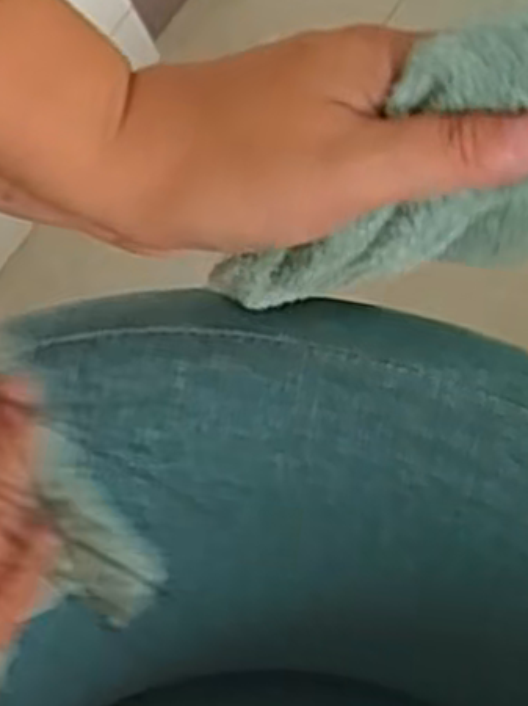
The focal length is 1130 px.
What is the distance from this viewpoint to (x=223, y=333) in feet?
1.086

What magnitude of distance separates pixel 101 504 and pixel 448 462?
11.3 centimetres

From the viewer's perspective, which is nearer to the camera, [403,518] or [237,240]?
[237,240]

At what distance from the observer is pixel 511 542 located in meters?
0.310

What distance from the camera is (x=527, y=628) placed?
34.2 cm

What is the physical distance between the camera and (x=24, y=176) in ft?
0.902

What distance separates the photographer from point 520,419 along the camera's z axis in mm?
299

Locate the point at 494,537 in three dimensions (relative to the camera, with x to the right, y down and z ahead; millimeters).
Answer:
(64, 50, 313)

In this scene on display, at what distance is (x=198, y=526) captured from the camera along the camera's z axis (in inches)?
14.88

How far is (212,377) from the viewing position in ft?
1.087

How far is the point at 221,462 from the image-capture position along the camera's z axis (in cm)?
34.2

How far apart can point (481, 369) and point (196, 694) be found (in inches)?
13.43

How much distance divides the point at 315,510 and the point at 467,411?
6.5 centimetres

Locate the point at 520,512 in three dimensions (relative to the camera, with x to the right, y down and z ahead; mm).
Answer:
(69, 42, 303)

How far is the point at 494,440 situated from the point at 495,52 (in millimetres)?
102

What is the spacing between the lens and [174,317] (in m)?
0.340

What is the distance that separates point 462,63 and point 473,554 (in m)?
0.139

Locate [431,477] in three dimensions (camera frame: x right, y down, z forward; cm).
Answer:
(4.6, 3.4, 31.3)
